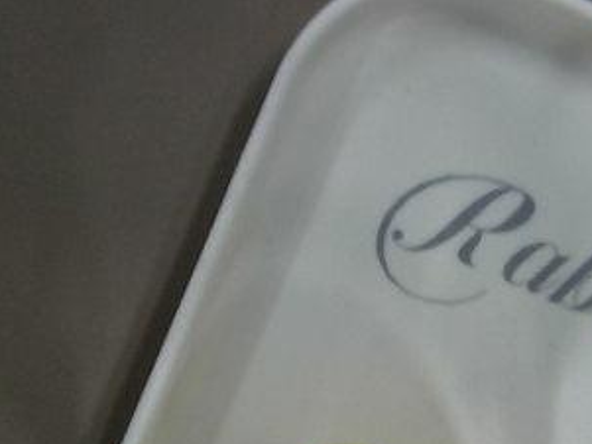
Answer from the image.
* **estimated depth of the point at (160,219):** 18.2 centimeters
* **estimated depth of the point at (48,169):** 18.1 centimeters
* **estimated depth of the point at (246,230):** 17.3 centimeters
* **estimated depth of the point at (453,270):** 18.1 centimeters
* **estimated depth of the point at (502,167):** 17.8 centimeters
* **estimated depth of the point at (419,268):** 18.1 centimeters
